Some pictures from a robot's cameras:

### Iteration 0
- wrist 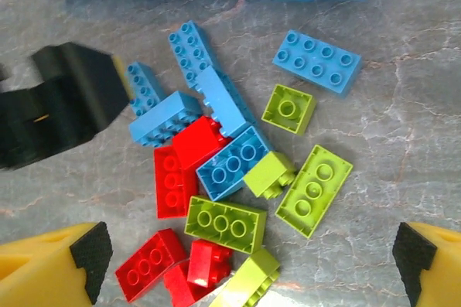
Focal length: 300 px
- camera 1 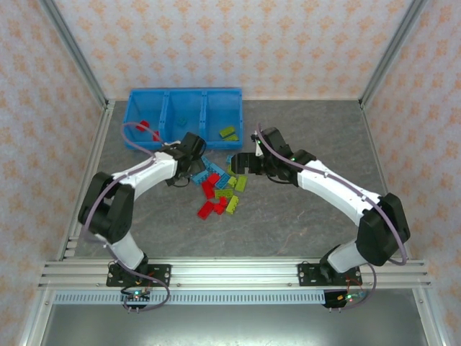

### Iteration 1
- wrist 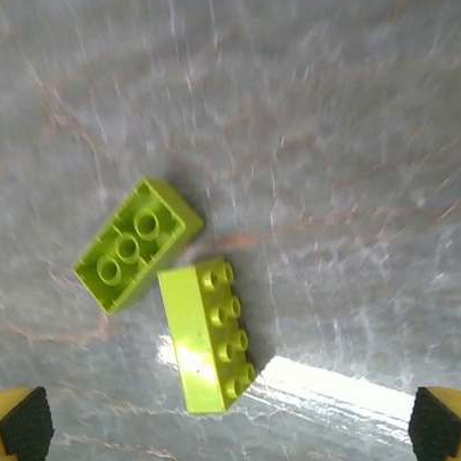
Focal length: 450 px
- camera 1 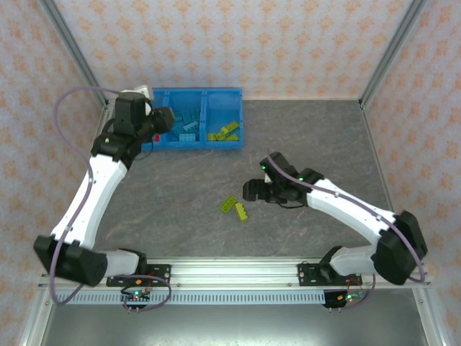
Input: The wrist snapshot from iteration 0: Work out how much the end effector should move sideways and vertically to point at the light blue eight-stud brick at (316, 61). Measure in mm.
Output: Shift 51 mm right and 12 mm up.
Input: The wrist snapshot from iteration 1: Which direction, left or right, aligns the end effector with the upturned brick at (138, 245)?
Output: Left, no doubt.
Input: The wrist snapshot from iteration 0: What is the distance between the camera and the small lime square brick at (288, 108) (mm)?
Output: Looks like 247 mm.
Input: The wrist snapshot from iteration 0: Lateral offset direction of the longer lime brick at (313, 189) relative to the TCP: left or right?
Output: Right, judging by the image.
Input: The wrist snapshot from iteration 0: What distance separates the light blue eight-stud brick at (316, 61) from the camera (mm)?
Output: 237 mm, roughly.
